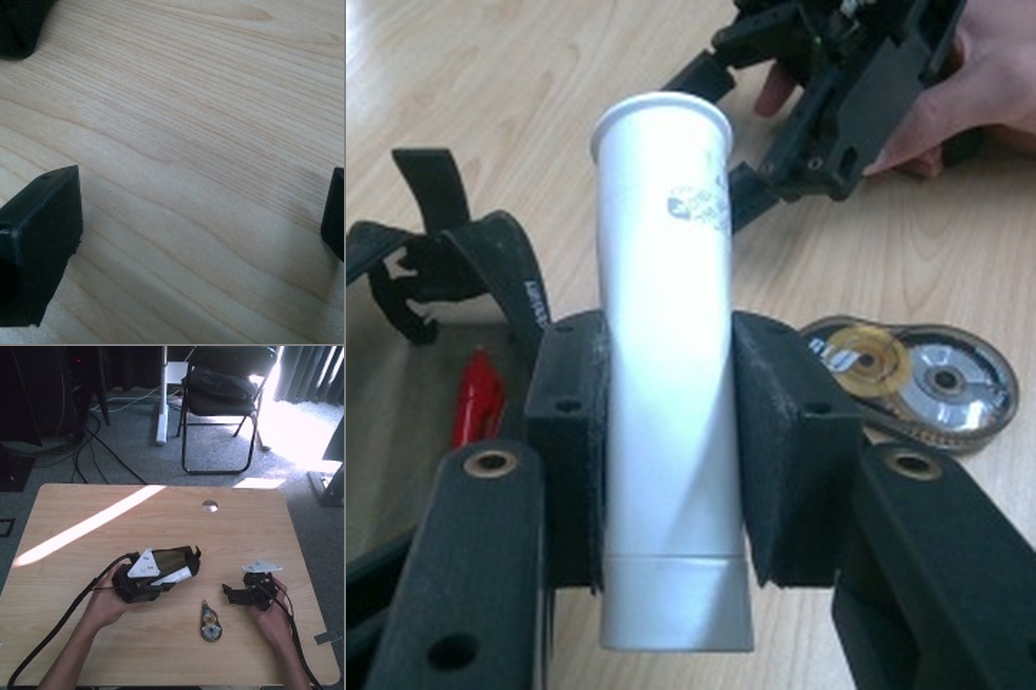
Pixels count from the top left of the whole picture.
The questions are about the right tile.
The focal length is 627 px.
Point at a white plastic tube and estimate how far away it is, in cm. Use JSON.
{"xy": [666, 357], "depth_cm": 9.4}
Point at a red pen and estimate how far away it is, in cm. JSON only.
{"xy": [476, 400], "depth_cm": 23.1}
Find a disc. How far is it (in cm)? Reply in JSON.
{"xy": [920, 381], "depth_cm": 22.2}
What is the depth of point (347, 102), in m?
0.366
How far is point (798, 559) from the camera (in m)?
0.081
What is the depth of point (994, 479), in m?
0.214
